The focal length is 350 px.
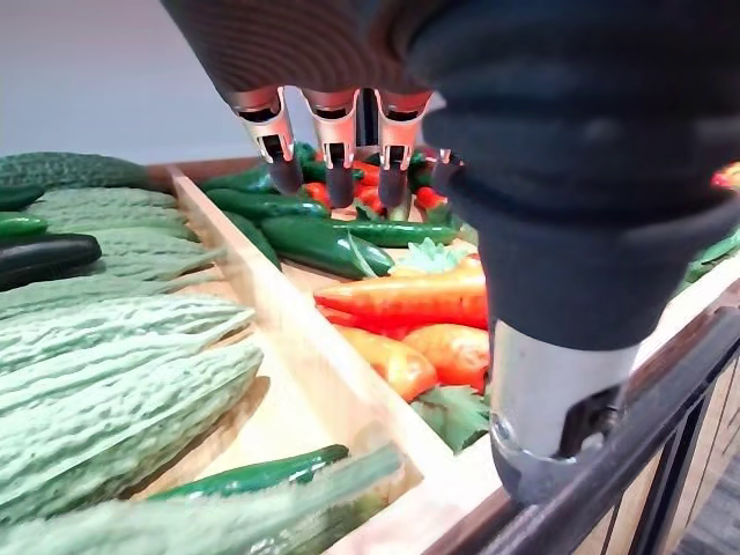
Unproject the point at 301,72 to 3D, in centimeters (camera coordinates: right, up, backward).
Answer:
(-1.8, 5.1, -8.2)

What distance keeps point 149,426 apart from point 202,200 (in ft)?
1.045

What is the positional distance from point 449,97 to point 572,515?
14.6 cm

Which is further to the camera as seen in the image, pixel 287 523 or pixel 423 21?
pixel 287 523

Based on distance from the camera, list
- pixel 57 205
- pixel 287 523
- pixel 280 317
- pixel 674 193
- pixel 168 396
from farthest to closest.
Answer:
pixel 57 205, pixel 280 317, pixel 168 396, pixel 287 523, pixel 674 193

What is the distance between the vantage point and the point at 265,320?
25.1cm

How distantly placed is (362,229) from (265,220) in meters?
0.115

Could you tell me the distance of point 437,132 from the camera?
61 mm

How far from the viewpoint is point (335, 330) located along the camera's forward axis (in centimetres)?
20.1

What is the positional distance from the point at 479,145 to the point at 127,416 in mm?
171

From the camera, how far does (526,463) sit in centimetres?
7.7

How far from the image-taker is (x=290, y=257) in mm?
369

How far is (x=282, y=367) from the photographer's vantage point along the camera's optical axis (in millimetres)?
227

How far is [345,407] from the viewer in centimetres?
17.2

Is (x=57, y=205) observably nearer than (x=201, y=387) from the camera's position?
No

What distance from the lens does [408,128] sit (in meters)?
0.147

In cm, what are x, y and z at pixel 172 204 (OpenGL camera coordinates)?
(-25.7, 10.5, -43.6)

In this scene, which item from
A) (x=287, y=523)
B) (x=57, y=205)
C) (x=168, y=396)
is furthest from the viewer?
(x=57, y=205)

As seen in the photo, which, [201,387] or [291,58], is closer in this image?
[291,58]

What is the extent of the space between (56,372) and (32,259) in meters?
0.124

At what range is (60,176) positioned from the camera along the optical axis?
1.231 ft

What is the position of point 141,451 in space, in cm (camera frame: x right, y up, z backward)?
(-10.2, -7.0, -15.0)

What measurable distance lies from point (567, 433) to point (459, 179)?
0.054 metres
